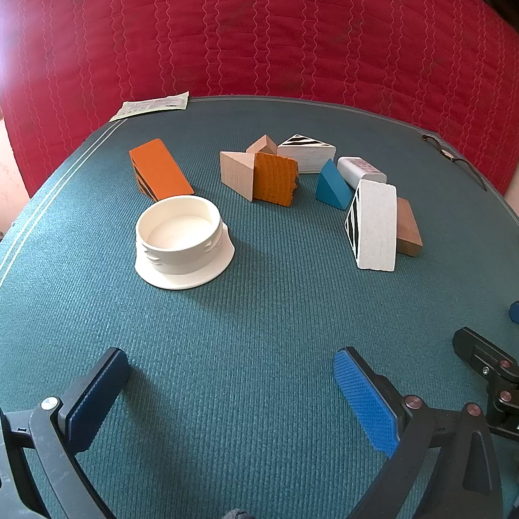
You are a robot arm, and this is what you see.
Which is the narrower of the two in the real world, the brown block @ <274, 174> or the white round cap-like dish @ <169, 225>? The brown block.
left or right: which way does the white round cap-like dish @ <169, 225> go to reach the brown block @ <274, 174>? Right.
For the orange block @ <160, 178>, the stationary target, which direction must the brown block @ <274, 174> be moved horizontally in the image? Left.
